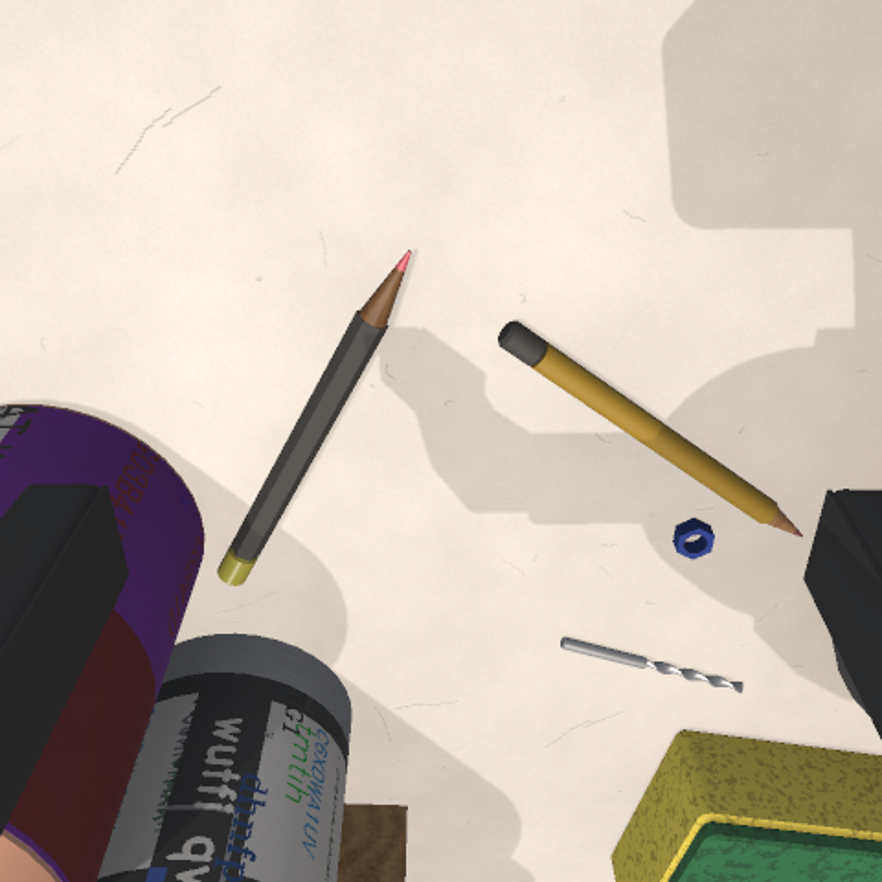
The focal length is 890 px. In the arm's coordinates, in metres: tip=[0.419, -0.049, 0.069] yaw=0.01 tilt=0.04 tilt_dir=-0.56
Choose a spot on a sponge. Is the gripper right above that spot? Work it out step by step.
Sponge: at (774, 818)
Spot straight below the gripper: (452, 234)
Gap right in the picture ~ 0.095 m
Gap up in the picture ~ -0.171 m
Picture right, in the arm's axes = (cos(yaw), sin(yaw)) = (cos(0.01), sin(0.01)) = (1.000, 0.010)
Picture up, in the arm's axes = (-sin(yaw), cos(yaw)) = (-0.010, 1.000)
Move = gap right * picture right + gap up * picture up = 0.095 * (1.000, 0.010) + (-0.171) * (-0.010, 1.000) = (0.097, -0.170) m
New position = tip + move = (0.419, -0.049) + (0.097, -0.170) = (0.516, -0.219) m
Length of the move = sqrt(0.097**2 + (-0.170)**2) = 0.196 m
Lined up (within 0.02 m)? 0.196 >= 0.02, so no
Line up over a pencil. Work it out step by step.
Pencil: at (313, 427)
Spot straight below the gripper: (452, 234)
Gap right in the picture ~ -0.034 m
Gap up in the picture ~ -0.046 m
Picture right, in the arm's axes = (cos(yaw), sin(yaw)) = (cos(0.01), sin(0.01)) = (1.000, 0.010)
Picture up, in the arm's axes = (-sin(yaw), cos(yaw)) = (-0.010, 1.000)
Move = gap right * picture right + gap up * picture up = -0.034 * (1.000, 0.010) + (-0.046) * (-0.010, 1.000) = (-0.034, -0.046) m
New position = tip + move = (0.419, -0.049) + (-0.034, -0.046) = (0.385, -0.095) m
Length of the move = sqrt((-0.034)**2 + (-0.046)**2) = 0.057 m
Lined up before the move (within 0.02 m)? 0.057 >= 0.02, so no
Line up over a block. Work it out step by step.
Block: at (373, 844)
Spot straight below the gripper: (452, 234)
Gap right in the picture ~ -0.027 m
Gap up in the picture ~ -0.204 m
Picture right, in the arm's axes = (cos(yaw), sin(yaw)) = (cos(0.01), sin(0.01)) = (1.000, 0.010)
Picture up, in the arm's axes = (-sin(yaw), cos(yaw)) = (-0.010, 1.000)
Move = gap right * picture right + gap up * picture up = -0.027 * (1.000, 0.010) + (-0.204) * (-0.010, 1.000) = (-0.025, -0.204) m
New position = tip + move = (0.419, -0.049) + (-0.025, -0.204) = (0.394, -0.253) m
Length of the move = sqrt((-0.025)**2 + (-0.204)**2) = 0.206 m
Lined up before the move (within 0.02 m)? 0.206 >= 0.02, so no
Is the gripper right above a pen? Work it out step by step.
Pen: at (640, 425)
Spot straight below the gripper: (452, 234)
Gap right in the picture ~ 0.046 m
Gap up in the picture ~ -0.046 m
Picture right, in the arm's axes = (cos(yaw), sin(yaw)) = (cos(0.01), sin(0.01)) = (1.000, 0.010)
Picture up, in the arm's axes = (-sin(yaw), cos(yaw)) = (-0.010, 1.000)
Move = gap right * picture right + gap up * picture up = 0.046 * (1.000, 0.010) + (-0.046) * (-0.010, 1.000) = (0.046, -0.046) m
New position = tip + move = (0.419, -0.049) + (0.046, -0.046) = (0.465, -0.095) m
Length of the move = sqrt(0.046**2 + (-0.046)**2) = 0.065 m
Lined up (within 0.02 m)? 0.065 >= 0.02, so no
